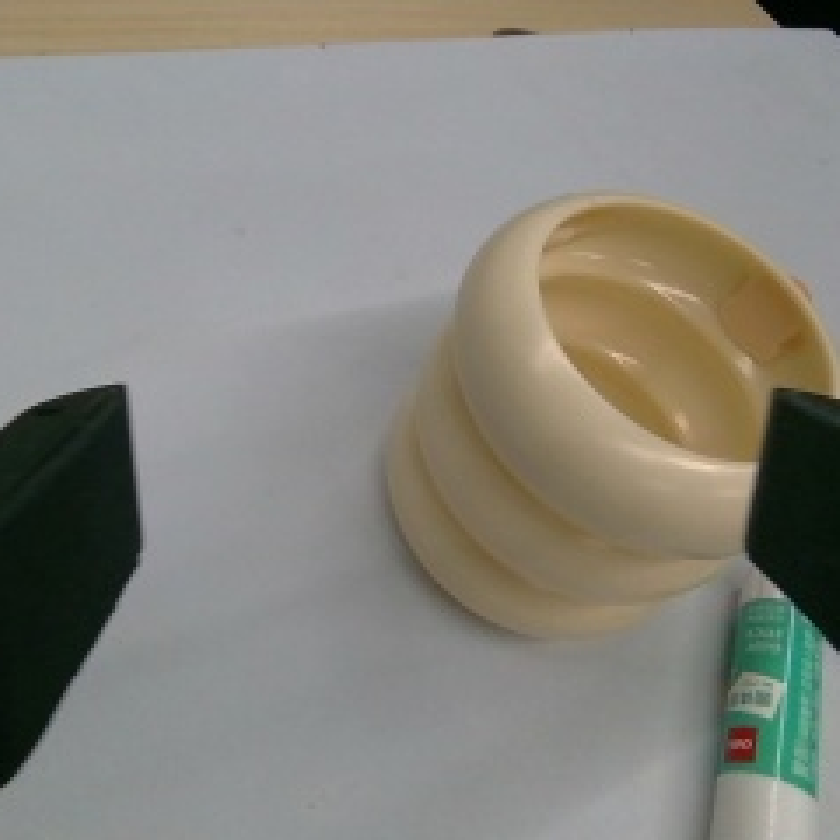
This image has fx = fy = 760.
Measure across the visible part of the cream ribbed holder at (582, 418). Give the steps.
True span ≈ 12.7 cm
Opposite edges: (474, 611), (720, 229)
Apparent span = sqrt((720 - 474)^2 + (611 - 229)^2) = 454 px
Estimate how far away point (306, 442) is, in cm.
25.0
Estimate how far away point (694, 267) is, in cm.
21.4
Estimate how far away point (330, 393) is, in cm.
26.3
